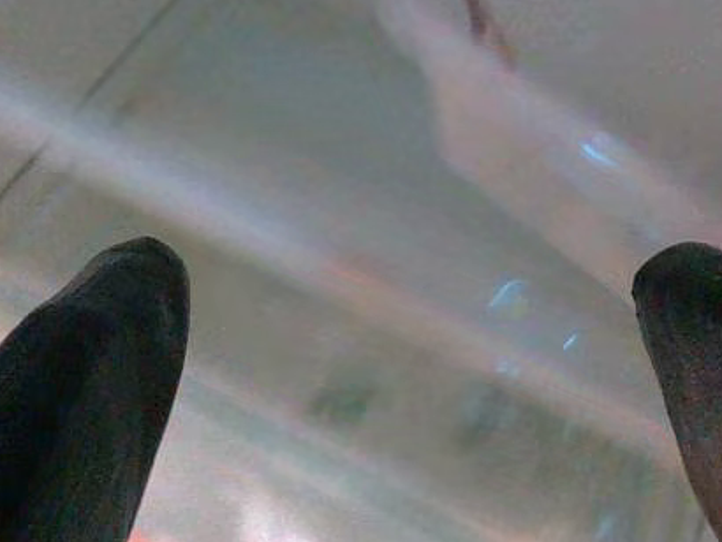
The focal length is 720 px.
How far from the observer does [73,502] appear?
6.8cm

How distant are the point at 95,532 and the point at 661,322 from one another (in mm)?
74

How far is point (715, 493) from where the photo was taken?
0.276ft

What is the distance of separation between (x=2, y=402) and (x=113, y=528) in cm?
2.2

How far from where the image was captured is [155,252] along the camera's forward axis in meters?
0.097

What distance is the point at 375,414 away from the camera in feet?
1.131

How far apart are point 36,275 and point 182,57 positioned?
141 mm

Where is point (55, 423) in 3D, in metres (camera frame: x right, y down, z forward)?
(-0.027, 0.013, 0.064)

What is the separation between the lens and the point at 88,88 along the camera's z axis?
371mm

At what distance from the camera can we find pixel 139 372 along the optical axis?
83 millimetres

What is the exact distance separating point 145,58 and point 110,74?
2.2cm

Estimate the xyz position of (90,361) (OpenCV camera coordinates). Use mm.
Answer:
(-26, 9, 70)

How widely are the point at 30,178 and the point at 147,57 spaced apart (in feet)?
0.300

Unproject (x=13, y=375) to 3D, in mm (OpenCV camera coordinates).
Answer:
(-32, 10, 67)

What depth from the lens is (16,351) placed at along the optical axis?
7.0 cm

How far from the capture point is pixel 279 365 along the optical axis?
0.355 m

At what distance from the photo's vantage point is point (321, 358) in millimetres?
359

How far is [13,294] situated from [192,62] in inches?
6.10
